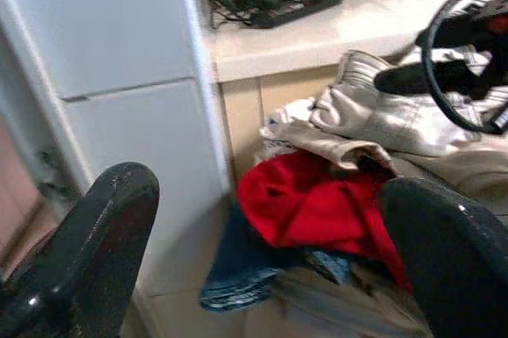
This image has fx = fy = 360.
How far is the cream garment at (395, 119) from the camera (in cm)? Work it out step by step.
True size ≈ 14.3 cm
Edges: (335, 84), (451, 153)
Apparent size = √((451 - 335)² + (153 - 84)²) = 135 px
Distance from the camera = focal length × true size / apparent size = 360 × 14.3 / 135 = 38.1 cm
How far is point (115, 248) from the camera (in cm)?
7.3
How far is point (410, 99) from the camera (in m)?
0.360
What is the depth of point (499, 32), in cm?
23.0
